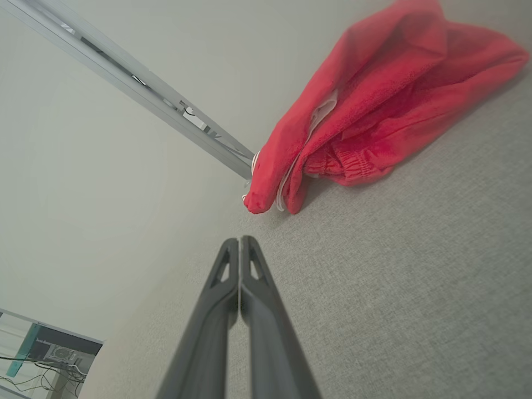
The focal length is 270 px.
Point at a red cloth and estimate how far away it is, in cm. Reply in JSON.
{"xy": [413, 65], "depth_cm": 17.5}
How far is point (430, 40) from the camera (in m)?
0.167
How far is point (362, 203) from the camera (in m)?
0.210
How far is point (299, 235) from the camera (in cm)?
25.0
